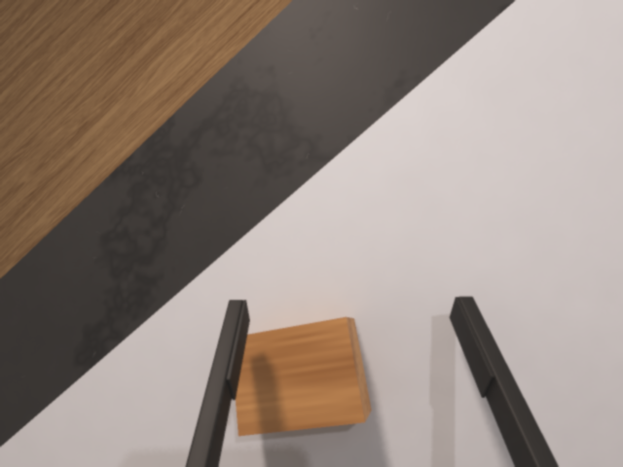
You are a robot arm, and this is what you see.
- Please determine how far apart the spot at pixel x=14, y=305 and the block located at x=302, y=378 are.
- 0.188 metres.
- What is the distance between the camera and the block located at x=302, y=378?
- 0.131 metres.
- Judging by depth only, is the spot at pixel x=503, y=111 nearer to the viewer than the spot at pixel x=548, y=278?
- No.
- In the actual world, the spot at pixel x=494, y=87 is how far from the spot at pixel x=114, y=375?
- 0.225 metres.
